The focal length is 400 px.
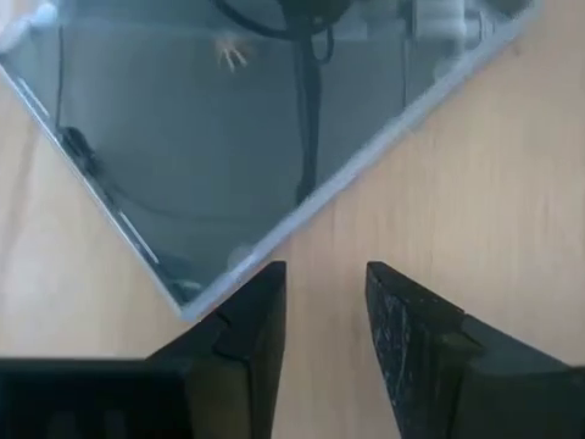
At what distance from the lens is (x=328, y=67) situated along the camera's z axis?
132mm

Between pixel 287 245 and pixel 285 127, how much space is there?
38mm

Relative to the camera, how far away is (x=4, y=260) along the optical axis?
0.139 meters

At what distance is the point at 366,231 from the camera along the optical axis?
0.122 m

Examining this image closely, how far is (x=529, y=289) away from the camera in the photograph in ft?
0.370

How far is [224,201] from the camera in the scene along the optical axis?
12.7cm

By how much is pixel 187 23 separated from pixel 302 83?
0.050 metres

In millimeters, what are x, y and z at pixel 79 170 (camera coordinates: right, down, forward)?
(-73, -17, 134)

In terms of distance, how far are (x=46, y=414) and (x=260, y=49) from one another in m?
0.128

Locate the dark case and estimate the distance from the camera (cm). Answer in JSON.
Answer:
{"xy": [185, 304], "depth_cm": 12.3}

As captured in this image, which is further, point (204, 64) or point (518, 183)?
point (204, 64)

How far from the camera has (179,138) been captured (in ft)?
0.432

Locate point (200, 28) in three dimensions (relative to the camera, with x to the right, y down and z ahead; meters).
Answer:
(-0.033, -0.069, 0.142)

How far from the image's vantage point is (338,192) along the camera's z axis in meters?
0.124

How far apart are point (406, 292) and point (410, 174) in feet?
0.165

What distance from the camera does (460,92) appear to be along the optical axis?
0.125 meters
